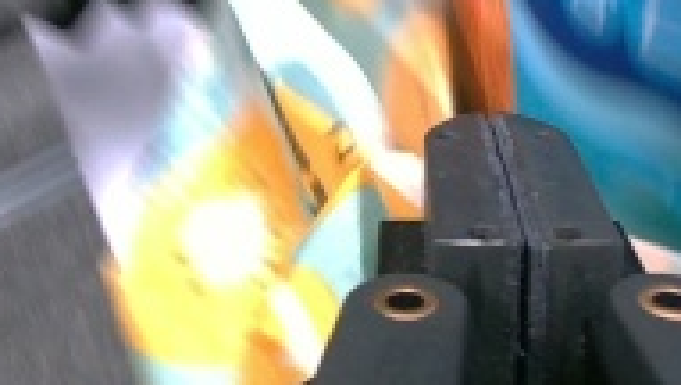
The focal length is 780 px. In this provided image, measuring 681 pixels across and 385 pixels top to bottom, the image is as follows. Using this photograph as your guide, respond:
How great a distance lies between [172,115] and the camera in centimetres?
25.3

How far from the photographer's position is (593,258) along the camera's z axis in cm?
7.7

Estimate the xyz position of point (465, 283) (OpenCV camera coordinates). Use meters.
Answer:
(0.013, 0.009, 0.080)

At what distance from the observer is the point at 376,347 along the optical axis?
6.6 cm

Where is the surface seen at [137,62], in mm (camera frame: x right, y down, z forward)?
(-70, -46, 277)

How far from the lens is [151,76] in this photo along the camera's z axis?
27.0cm

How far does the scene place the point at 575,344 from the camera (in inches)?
3.13

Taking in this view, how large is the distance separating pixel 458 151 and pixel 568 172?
0.02 m

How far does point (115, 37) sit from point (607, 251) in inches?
9.65

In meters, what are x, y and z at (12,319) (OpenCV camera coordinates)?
(-0.422, 0.161, 1.073)

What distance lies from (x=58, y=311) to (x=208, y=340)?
92.7cm

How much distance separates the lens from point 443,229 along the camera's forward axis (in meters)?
0.08

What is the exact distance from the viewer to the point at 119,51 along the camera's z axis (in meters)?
0.28

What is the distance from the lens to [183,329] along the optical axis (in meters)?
0.21

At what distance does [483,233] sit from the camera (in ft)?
0.27

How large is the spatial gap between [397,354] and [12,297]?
1.12 meters
